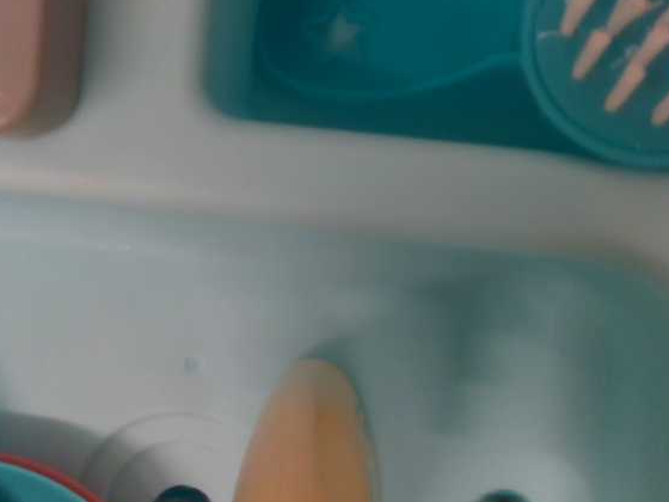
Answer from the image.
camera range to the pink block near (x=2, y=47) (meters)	0.105
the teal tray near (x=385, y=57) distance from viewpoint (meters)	0.151
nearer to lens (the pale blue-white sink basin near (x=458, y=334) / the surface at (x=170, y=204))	surface at (x=170, y=204)
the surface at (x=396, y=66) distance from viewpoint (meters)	0.149
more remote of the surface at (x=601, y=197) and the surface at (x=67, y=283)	surface at (x=67, y=283)
